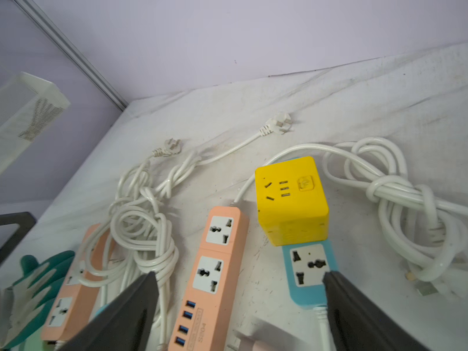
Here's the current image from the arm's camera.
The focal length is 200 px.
The side of the image the peach plastic power strip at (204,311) must move toward to reach the yellow cube at (292,205) is the right.
the on-screen vertical direction for getting the peach plastic power strip to the yellow cube at (292,205) is up
